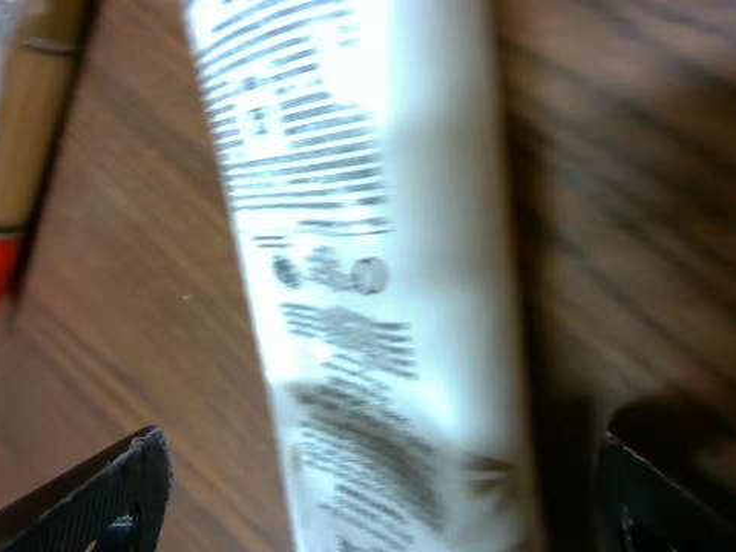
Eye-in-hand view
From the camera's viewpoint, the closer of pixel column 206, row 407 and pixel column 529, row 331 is pixel column 529, row 331.
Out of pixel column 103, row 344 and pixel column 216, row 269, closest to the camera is pixel column 216, row 269.
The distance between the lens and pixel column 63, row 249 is 19 centimeters.
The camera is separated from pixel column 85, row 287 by 19 centimeters.
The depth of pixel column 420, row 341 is 9 centimeters.
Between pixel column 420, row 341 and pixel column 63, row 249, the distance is 17 centimeters.
